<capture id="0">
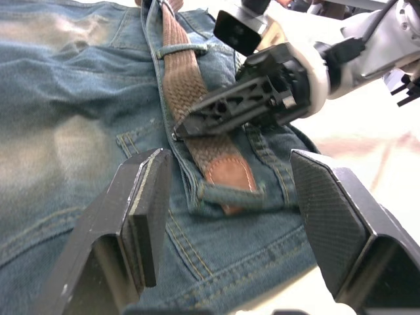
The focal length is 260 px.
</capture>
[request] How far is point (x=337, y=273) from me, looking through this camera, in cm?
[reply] 6.7
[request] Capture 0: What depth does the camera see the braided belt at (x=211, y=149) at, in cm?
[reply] 18.9
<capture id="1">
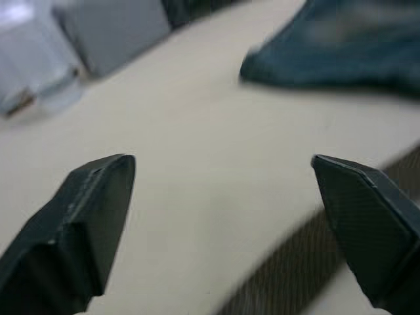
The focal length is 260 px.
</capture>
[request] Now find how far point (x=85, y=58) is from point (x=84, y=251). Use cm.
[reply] 52.2
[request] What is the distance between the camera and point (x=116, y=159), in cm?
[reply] 8.2
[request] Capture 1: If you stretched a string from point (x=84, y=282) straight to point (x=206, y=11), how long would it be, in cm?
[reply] 85.3
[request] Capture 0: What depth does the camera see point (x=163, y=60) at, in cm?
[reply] 24.2
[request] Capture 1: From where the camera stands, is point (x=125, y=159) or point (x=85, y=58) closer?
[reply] point (x=125, y=159)
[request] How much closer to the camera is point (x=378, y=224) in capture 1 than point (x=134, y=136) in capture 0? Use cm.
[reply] 13.1
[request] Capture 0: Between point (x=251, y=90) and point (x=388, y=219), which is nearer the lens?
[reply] point (x=388, y=219)
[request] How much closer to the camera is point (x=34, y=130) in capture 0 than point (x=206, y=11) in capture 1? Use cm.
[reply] 60.4
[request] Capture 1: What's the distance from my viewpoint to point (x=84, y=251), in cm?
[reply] 6.0
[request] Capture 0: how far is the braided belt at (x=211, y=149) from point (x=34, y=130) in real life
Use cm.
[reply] 12.0
